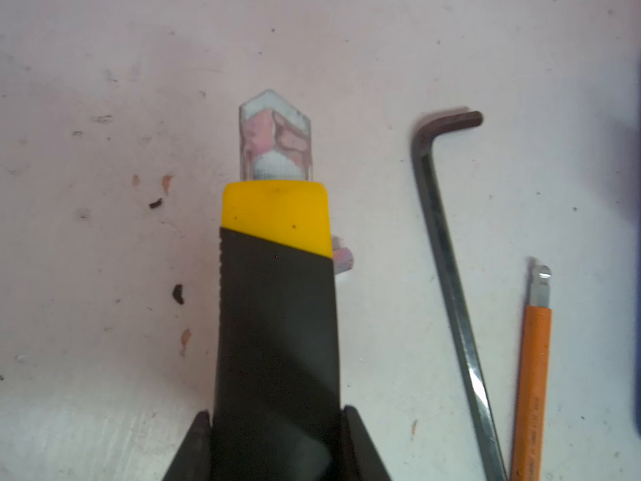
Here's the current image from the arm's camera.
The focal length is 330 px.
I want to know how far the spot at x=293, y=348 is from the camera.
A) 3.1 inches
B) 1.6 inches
A)
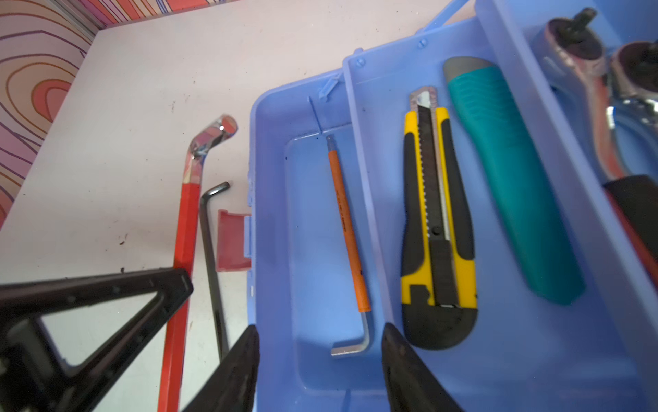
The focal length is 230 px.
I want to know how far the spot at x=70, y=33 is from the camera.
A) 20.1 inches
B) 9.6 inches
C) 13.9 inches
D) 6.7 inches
A)
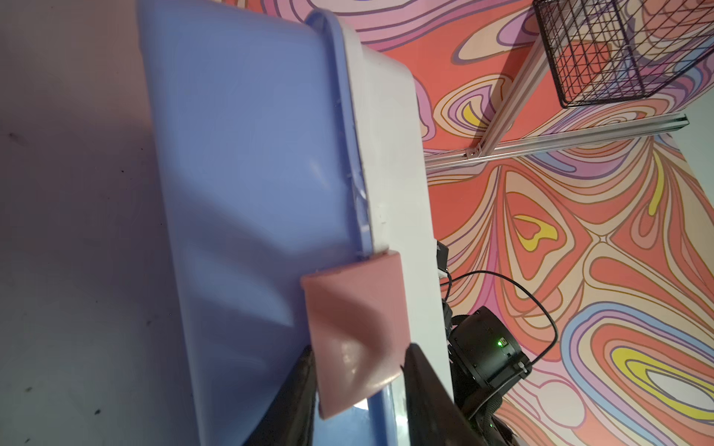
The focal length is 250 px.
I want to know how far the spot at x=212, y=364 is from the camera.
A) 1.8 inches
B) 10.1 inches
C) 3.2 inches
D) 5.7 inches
C)
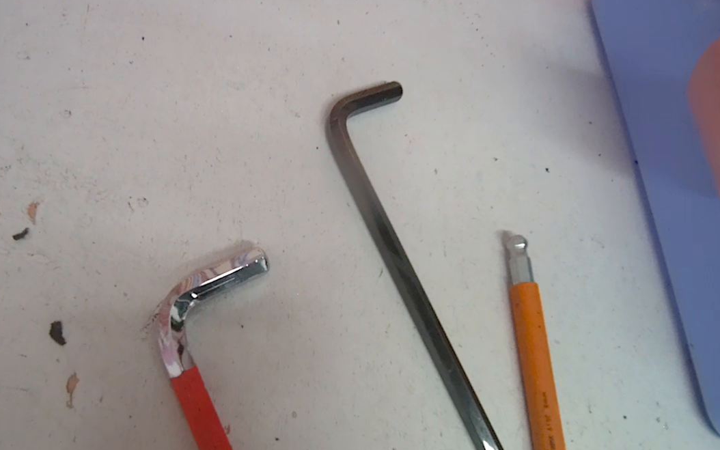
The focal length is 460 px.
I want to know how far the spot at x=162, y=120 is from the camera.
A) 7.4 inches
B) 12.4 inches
A)
